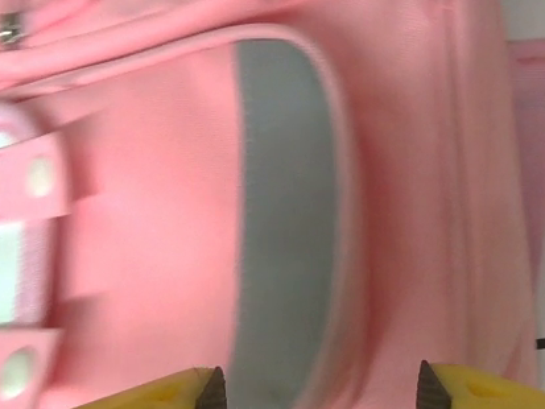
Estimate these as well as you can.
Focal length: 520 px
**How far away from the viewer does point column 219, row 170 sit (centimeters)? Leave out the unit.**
14.6

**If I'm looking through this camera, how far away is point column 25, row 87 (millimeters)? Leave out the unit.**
190

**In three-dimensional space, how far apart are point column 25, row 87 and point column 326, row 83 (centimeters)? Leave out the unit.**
11.6

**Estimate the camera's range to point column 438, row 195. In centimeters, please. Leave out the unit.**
12.6

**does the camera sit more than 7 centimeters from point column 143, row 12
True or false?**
True.

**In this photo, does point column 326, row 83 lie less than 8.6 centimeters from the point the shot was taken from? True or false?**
False.

